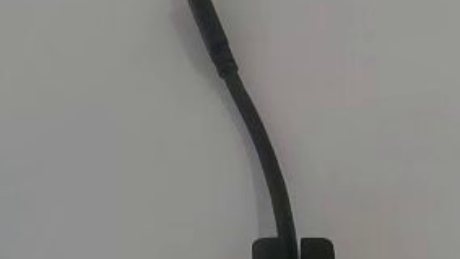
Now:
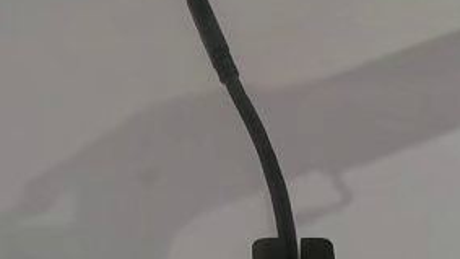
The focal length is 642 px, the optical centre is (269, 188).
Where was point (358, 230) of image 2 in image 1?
[451, 4]
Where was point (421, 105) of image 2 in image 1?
out of view
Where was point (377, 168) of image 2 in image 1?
out of view
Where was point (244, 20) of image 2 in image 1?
out of view
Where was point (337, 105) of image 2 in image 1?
out of view
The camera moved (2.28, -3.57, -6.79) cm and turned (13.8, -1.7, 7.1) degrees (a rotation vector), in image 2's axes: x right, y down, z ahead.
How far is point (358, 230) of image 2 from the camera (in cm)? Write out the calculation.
Same point in image 1: (451, 4)
Lens distortion: small
Without the rotation = (451, 4) rotated by (-13.8, 1.7, -7.1) degrees = (450, 141)
Disparity in x = 450 - 358 = 92 px
Pixels from centre = 450 - 269 = 181 px
Depth = (focal length * move right - pixels from centre * move ahead) / disparity = (642 * 2.28 - 181 * (-6.79)) / 92 = (1463.76 - (-1228.99)) / 92 = 2692.75 / 92 = 29.3 cm
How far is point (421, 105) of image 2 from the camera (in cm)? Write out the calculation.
Same point in image 1: out of view, so can't triangulate
Depth ≈ 33.4 cm
